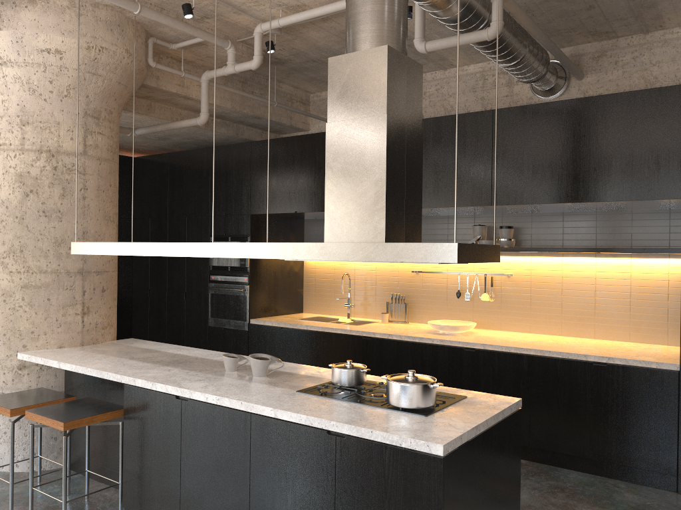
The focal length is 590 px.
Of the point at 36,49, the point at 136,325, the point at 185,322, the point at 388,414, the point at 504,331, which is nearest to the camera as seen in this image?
the point at 388,414

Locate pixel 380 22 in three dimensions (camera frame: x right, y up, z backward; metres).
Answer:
(0.20, 1.20, -3.04)

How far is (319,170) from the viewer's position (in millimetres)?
6265

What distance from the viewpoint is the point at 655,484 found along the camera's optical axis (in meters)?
4.44

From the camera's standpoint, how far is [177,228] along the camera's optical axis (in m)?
7.58

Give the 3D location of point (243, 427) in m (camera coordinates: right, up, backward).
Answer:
(-0.51, -0.91, -3.09)

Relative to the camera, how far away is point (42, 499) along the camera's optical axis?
4081 mm

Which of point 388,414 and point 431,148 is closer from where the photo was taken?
point 388,414

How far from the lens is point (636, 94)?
4514 millimetres

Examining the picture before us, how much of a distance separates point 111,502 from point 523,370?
3.35 m

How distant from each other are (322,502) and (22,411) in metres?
2.27

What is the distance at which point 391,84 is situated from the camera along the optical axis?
297 centimetres

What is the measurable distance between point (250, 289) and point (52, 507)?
10.9ft

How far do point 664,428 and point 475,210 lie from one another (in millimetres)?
2472

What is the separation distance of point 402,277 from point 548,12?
10.3 feet

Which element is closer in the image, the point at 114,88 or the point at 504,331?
the point at 114,88

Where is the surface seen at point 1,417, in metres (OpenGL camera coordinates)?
(-2.63, -1.26, -4.59)

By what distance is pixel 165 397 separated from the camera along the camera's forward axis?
11.3ft

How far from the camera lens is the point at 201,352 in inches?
179

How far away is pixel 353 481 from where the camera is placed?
2687 millimetres

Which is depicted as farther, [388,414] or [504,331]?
[504,331]

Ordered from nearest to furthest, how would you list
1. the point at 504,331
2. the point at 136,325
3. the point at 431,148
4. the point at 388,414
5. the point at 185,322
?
the point at 388,414
the point at 431,148
the point at 504,331
the point at 185,322
the point at 136,325

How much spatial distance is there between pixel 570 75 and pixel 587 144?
141 centimetres
